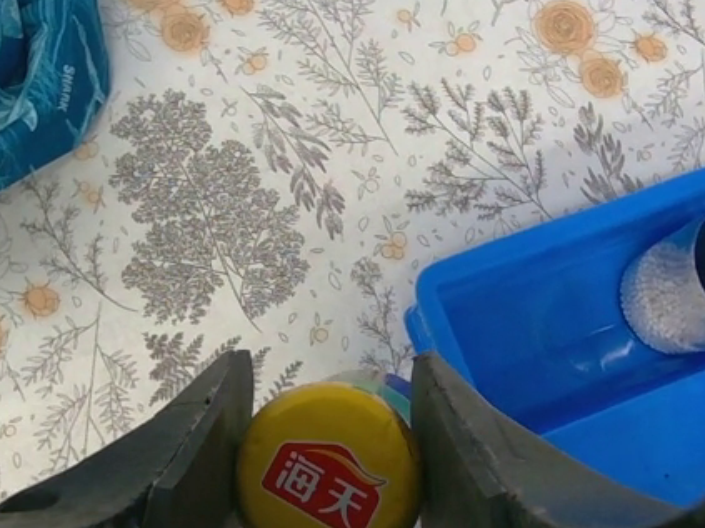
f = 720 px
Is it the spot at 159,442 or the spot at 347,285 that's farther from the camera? the spot at 347,285
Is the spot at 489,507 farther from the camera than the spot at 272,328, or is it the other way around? the spot at 272,328
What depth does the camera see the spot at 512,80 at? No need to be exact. 18 inches
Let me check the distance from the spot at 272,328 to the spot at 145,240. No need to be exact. 4 inches
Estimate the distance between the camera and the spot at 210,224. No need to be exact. 17 inches
